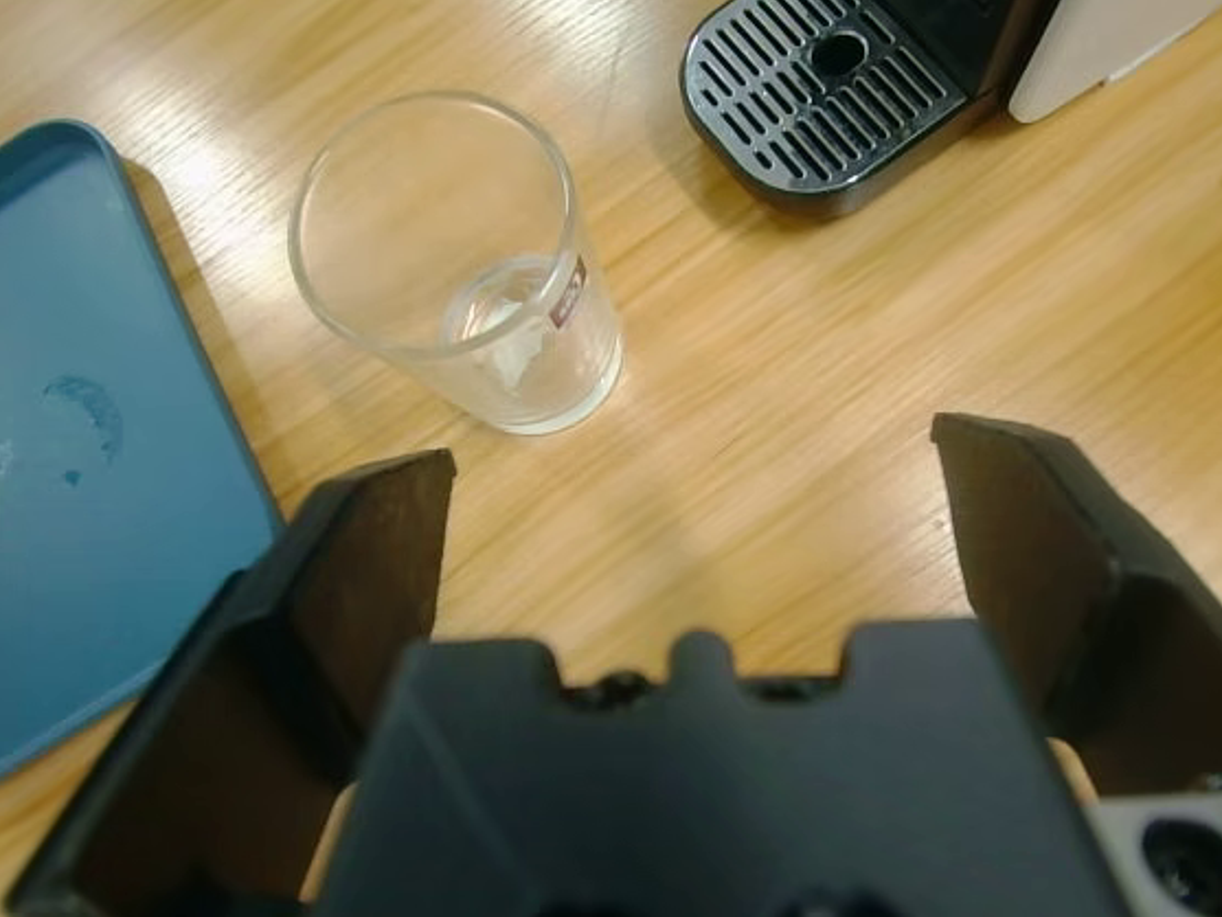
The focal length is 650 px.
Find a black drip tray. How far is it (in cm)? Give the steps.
Position in the image: (808, 88)
Opposite edges: (728, 164), (887, 13)
Size in pixels = √((887 - 728)² + (164 - 13)²) = 219 px
True size ≈ 7.6 cm
Distance from the camera = focal length · true size / size in pixels = 650 · 7.6 / 219 = 22.6 cm
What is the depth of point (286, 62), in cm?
26.7
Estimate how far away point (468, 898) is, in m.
0.042
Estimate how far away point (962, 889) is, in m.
0.041
